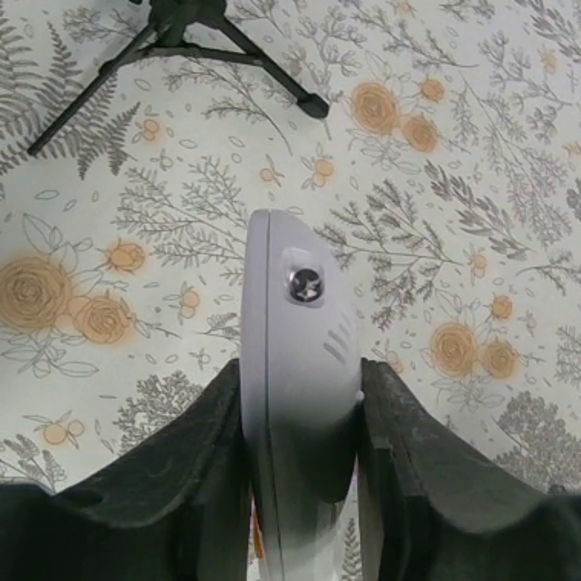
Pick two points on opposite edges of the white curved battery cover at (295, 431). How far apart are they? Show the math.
Physical size ≈ 1.9 cm
Edges: (242, 431), (351, 431)
Size in pixels = 351 - 242 = 109 px
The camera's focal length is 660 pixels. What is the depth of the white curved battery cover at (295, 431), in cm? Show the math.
Distance from the camera = focal length · physical size / size in pixels = 660 · 1.9 / 109 = 11.5 cm
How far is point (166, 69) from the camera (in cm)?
41.5
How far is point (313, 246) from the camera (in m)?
0.12
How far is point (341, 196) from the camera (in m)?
0.45
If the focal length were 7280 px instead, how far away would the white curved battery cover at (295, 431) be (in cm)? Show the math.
Distance from the camera = focal length · physical size / size in pixels = 7280 · 1.9 / 109 = 126.9 cm
